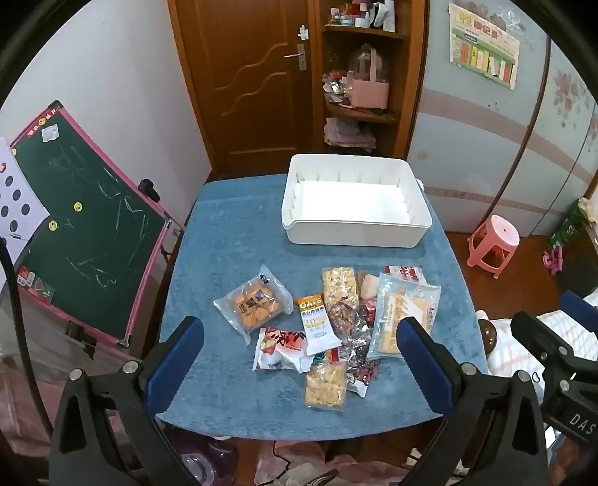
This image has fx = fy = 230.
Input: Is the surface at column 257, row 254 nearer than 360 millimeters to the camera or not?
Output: no
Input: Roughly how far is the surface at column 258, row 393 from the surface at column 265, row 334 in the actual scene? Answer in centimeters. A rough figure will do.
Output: about 11 centimeters
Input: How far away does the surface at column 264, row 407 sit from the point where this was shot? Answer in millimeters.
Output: about 321 millimeters
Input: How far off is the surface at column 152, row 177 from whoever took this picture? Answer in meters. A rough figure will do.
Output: about 1.02 meters
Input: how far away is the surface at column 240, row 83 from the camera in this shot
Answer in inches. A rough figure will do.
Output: about 47 inches
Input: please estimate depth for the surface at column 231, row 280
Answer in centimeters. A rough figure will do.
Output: about 47 centimeters
